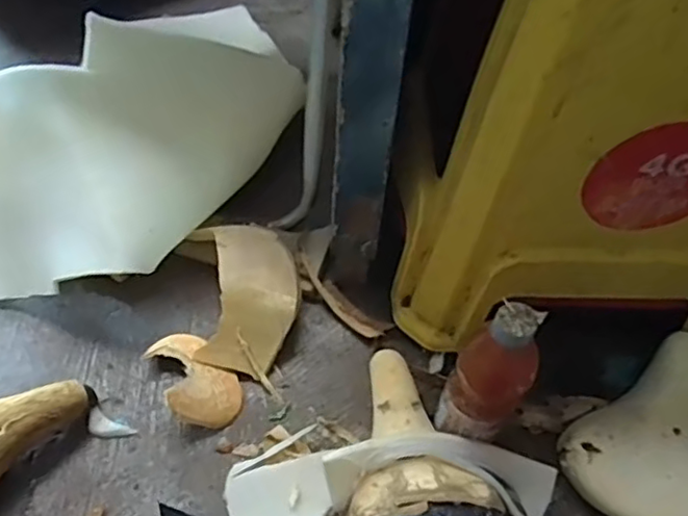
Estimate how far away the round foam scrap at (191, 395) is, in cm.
72.9
